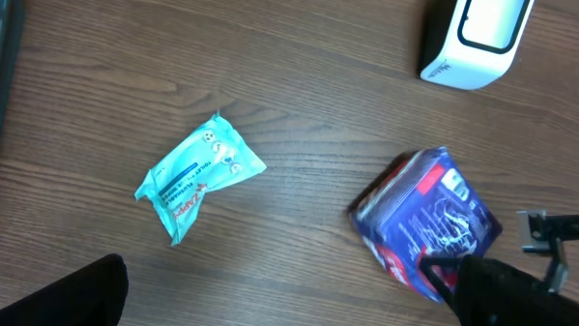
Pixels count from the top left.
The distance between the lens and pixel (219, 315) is 0.341 m.
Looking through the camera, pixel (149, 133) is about 0.343 m away.
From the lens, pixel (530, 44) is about 0.448 m away.
